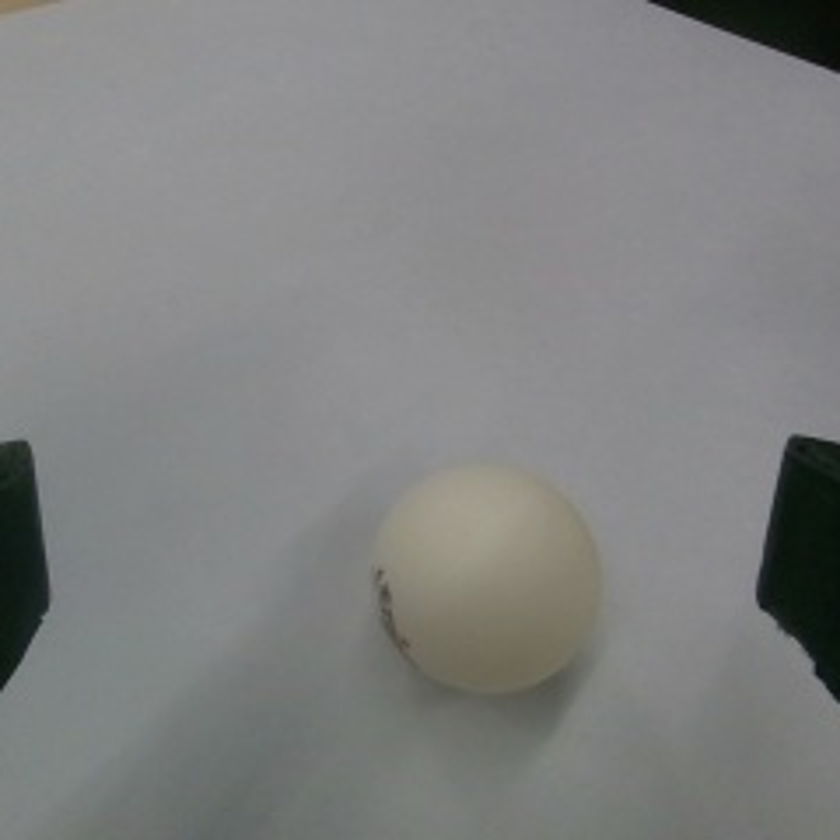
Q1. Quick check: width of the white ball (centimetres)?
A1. 3.9cm.

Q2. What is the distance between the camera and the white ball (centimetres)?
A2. 12.2cm.

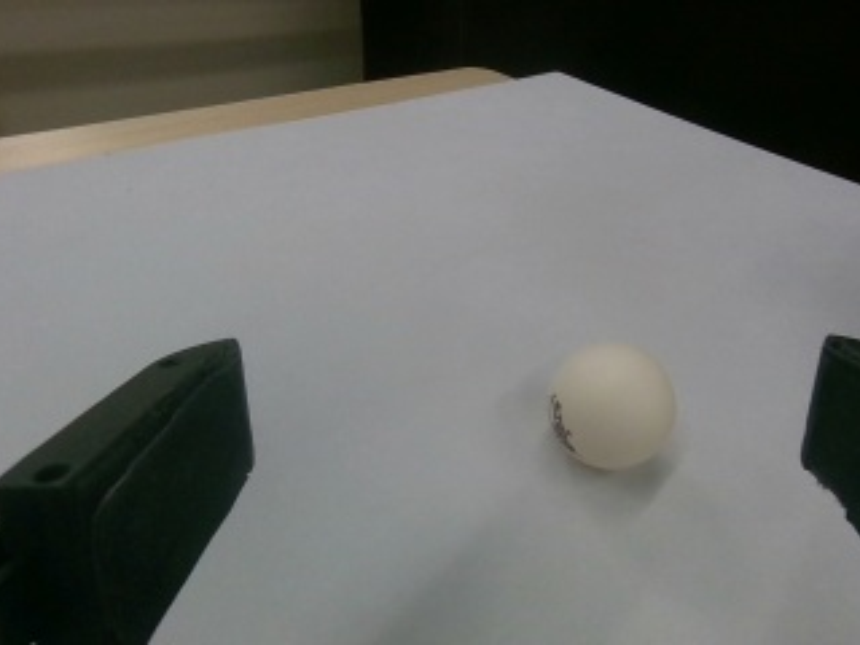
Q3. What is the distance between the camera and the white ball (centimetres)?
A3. 17.3cm.

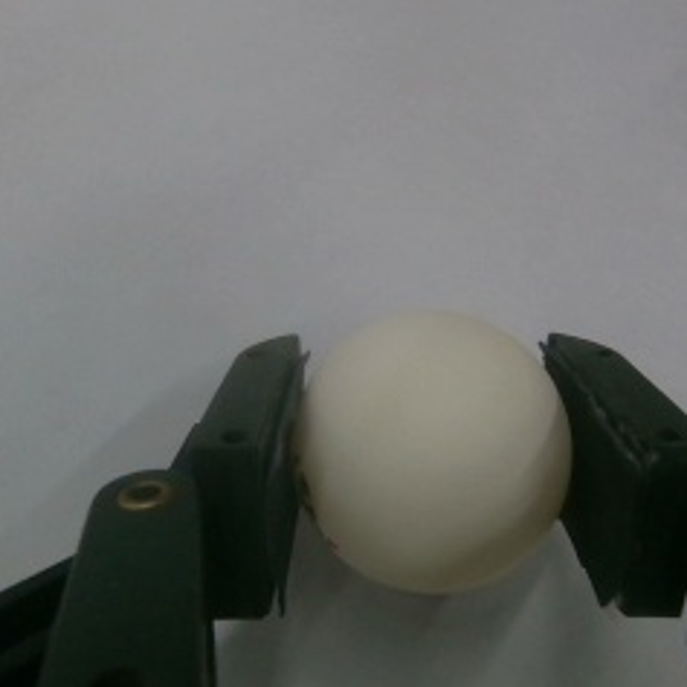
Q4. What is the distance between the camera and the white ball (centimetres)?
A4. 6.7cm.

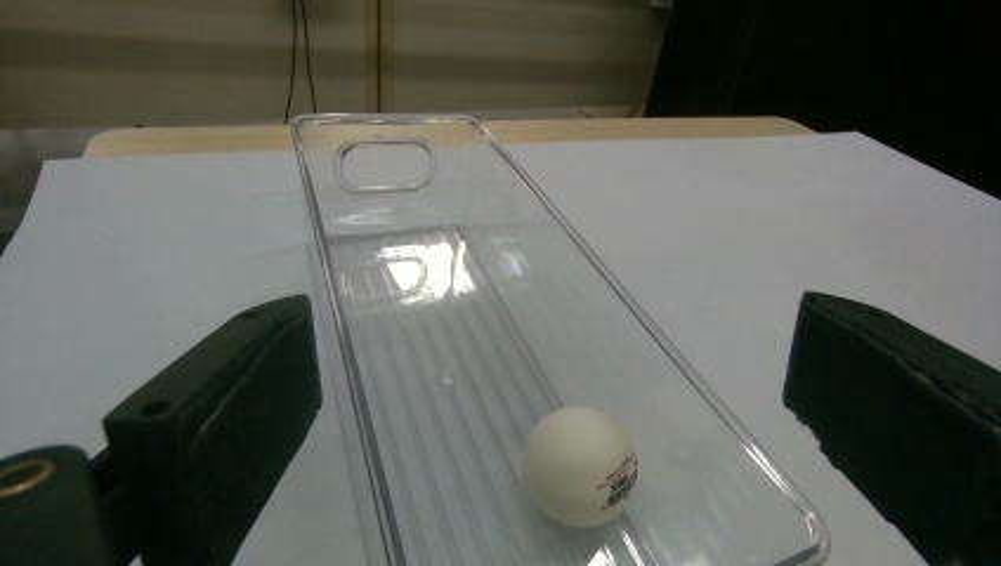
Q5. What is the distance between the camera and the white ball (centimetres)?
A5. 17.0cm.

